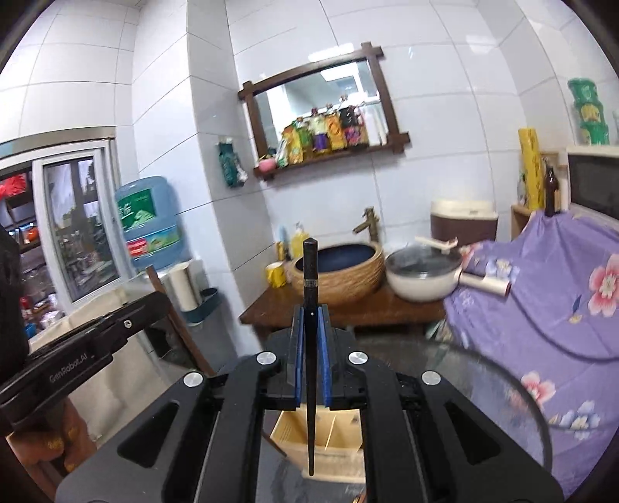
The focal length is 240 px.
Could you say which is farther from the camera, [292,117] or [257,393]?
[292,117]

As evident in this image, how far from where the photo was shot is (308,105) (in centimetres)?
102.7

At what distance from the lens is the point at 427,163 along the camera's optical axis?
943mm

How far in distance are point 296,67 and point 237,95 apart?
0.36 metres

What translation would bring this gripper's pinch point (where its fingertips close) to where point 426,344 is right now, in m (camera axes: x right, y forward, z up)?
(0.309, 0.408, -0.214)

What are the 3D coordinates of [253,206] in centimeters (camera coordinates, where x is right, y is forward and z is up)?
(-27.7, 115.6, 21.8)

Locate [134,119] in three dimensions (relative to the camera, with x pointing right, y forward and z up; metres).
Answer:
(-0.972, 0.901, 0.720)

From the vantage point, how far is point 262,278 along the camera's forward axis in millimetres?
1150

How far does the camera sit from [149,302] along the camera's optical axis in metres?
0.13

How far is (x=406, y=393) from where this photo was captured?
0.213ft

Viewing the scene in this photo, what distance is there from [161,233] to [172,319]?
84.5cm

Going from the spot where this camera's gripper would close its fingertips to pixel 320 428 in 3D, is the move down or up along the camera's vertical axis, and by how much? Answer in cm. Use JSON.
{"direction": "down", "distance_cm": 23.4}

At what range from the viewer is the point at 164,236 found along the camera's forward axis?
83.3 cm

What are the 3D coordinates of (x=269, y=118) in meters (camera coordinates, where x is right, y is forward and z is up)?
(-0.208, 1.109, 0.691)

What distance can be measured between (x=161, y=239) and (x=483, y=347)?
1.20 meters

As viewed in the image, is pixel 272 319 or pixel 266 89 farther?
pixel 266 89

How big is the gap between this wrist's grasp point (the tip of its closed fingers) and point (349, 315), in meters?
0.69

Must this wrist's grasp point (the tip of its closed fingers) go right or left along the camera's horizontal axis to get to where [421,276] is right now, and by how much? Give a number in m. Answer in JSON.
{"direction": "right", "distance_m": 0.342}

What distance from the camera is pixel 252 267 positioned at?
3.576ft

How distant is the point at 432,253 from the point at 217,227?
827 mm

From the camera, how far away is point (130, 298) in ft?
2.73

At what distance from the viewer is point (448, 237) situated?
31.25 inches

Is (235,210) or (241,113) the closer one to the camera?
(235,210)

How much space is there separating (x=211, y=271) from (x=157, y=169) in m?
0.57

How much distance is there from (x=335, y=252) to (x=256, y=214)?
43.9 centimetres

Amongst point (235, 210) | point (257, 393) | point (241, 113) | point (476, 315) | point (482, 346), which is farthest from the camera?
point (241, 113)

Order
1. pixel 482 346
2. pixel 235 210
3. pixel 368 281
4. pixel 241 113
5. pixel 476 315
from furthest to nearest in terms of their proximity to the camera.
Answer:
pixel 241 113, pixel 235 210, pixel 368 281, pixel 476 315, pixel 482 346
